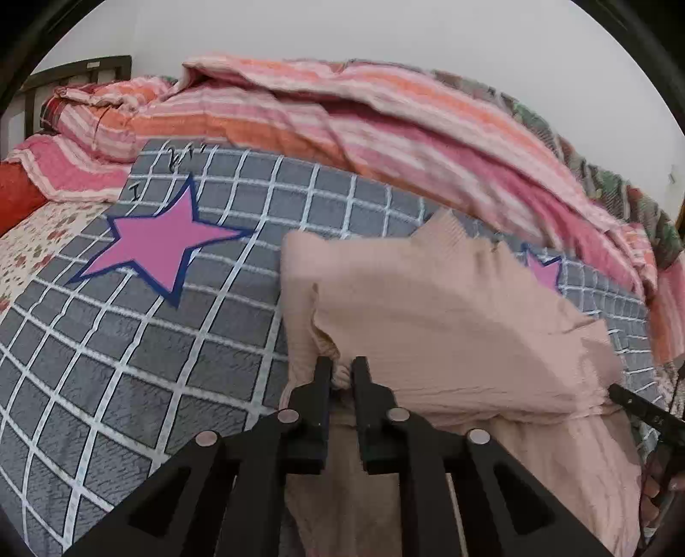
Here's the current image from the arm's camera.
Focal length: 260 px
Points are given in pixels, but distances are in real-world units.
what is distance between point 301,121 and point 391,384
11.9 in

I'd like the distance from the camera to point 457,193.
11.4 in

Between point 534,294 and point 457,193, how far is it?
6.2 in

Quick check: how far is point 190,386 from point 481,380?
6.3 in

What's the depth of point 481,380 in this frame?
5.1 in

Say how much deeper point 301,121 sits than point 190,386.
5.9 in

